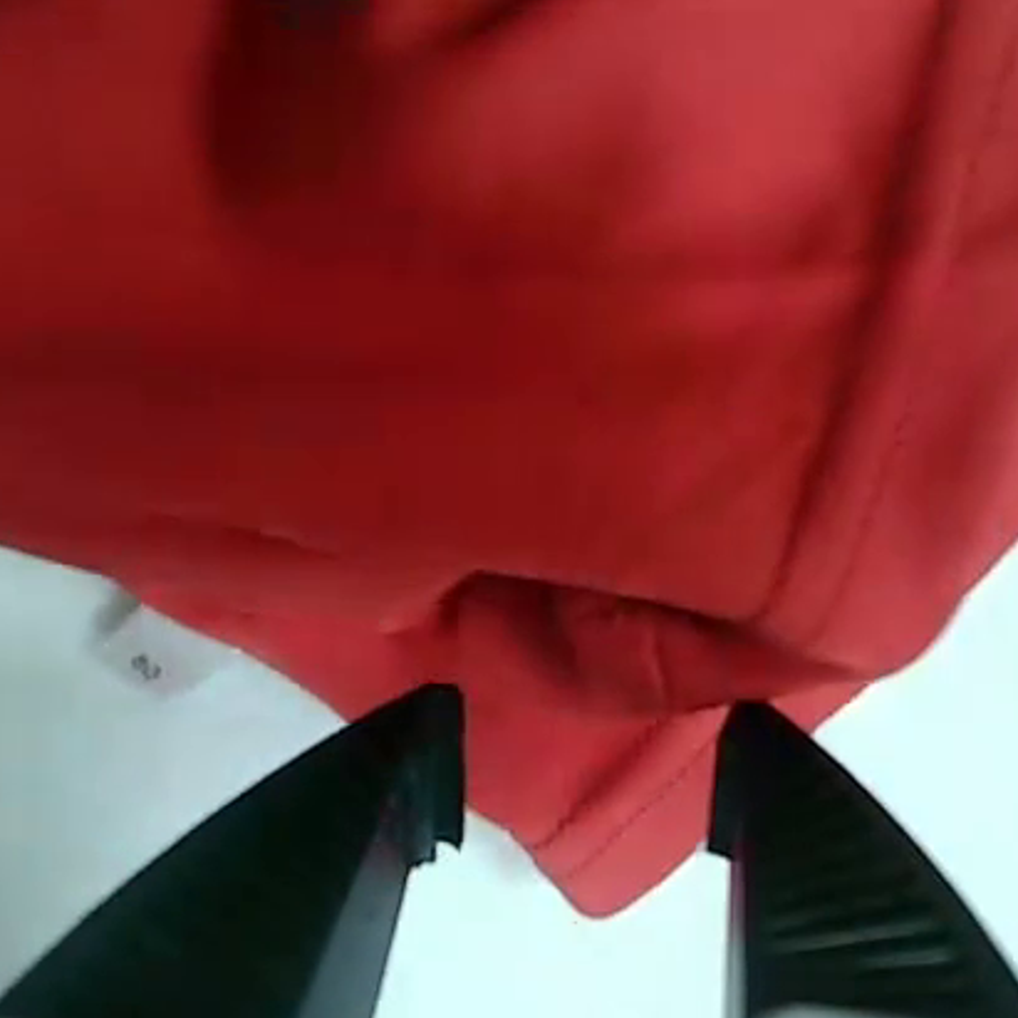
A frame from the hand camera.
Which way should the red shirt at (196, 199) slide to reach the nearer side edge of the photo, left or right? left
To push the red shirt at (196, 199) off the nearer of the photo's left and right edges, which side of it do I poke, right or left? right
